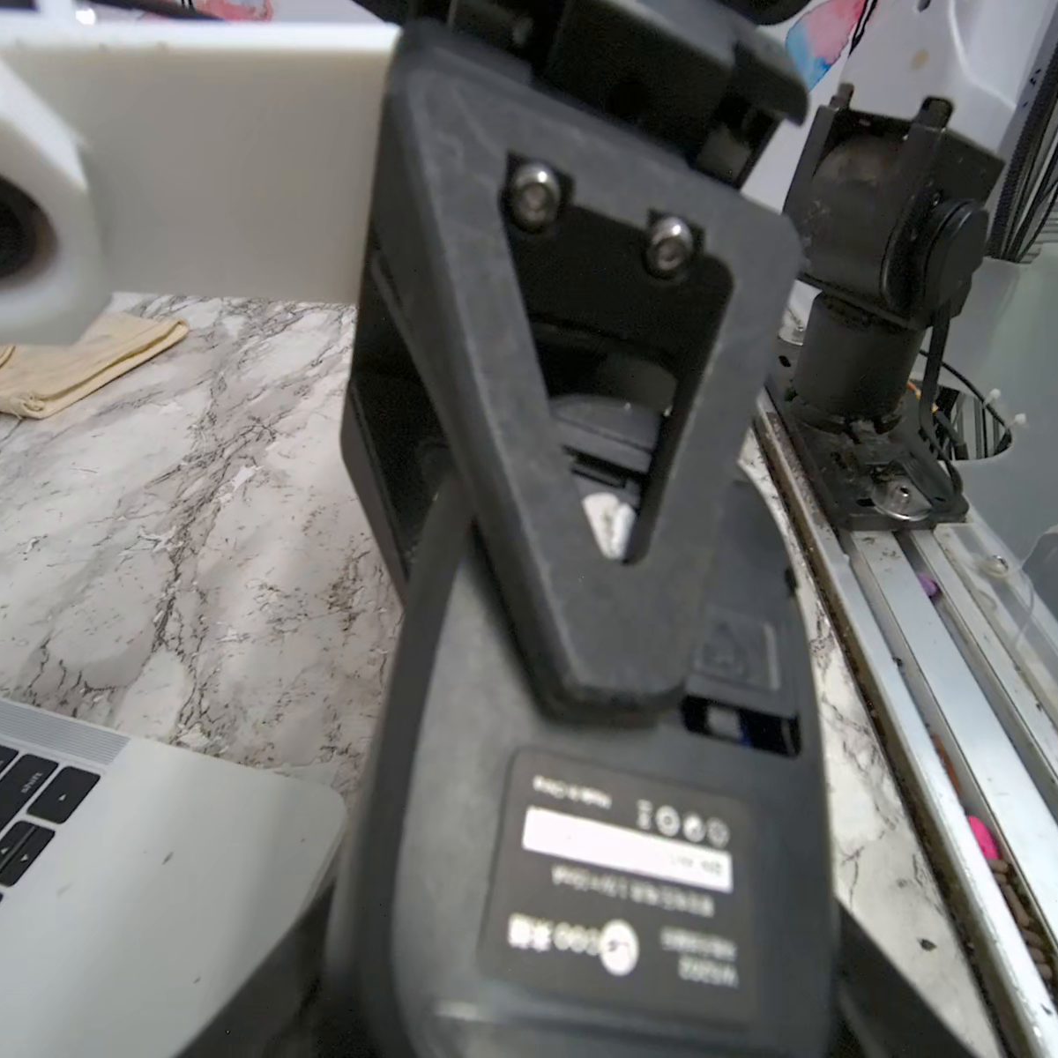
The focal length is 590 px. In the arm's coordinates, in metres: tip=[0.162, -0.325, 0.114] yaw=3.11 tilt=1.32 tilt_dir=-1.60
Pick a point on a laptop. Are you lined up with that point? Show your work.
Laptop: at (2, 879)
Going straight down, the gripper lands at: (584, 1040)
Error right in the picture: about -0.184 m
Error up in the picture: about 0.037 m
Picture right, in the arm's axes = (cos(yaw), sin(yaw)) = (cos(3.11), sin(3.11)) = (-1.000, 0.032)
Picture up, in the arm's axes = (-sin(yaw), cos(yaw)) = (-0.032, -1.000)
Move = error right * picture right + error up * picture up = -0.184 * (-1.000, 0.032) + 0.037 * (-0.032, -1.000) = (0.183, -0.043) m
New position = tip + move = (0.162, -0.325) + (0.183, -0.043) = (0.345, -0.368) m
Length of the move = sqrt(0.183^2 + (-0.043)^2) = 0.188 m
Lined up (within 0.02 m)? 0.188 >= 0.02, so no
